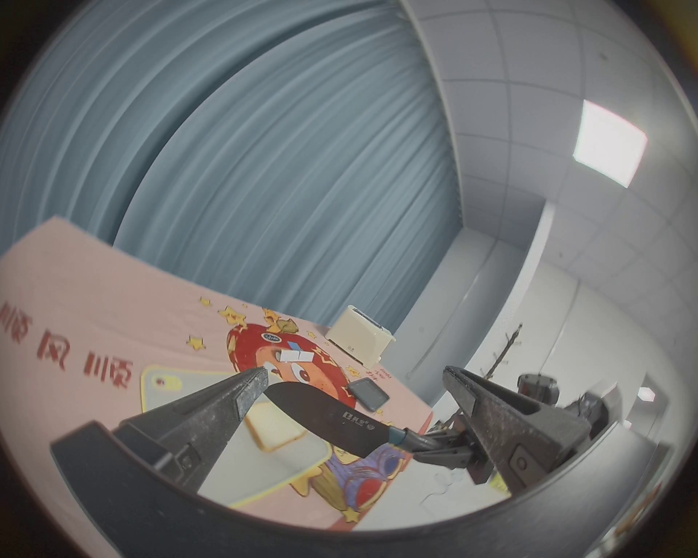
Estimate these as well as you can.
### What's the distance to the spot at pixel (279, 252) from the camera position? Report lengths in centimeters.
about 110.3 cm

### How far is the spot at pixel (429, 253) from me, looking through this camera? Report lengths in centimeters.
about 248.7 cm

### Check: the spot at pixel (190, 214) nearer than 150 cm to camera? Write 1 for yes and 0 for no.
1

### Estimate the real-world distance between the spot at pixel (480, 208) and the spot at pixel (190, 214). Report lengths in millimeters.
about 3221 mm

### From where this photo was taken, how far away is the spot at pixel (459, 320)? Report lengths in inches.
about 99.3 in

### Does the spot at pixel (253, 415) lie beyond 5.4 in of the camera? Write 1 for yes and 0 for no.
1

